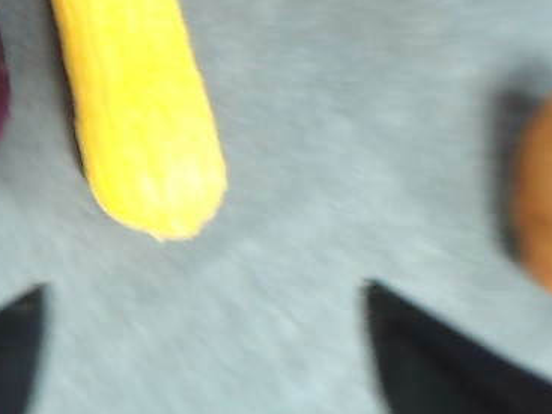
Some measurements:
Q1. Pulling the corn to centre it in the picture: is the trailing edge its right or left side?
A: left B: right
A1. A

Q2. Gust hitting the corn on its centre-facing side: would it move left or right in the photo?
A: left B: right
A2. A

